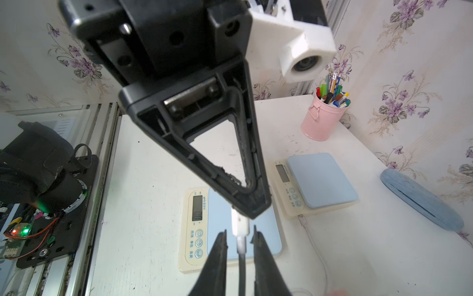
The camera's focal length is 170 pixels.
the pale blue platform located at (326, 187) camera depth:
36.6cm
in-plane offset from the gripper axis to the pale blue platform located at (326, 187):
Right: 19.1cm and down: 15.0cm
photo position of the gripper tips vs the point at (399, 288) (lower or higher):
Higher
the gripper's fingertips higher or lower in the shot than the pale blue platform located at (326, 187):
Lower
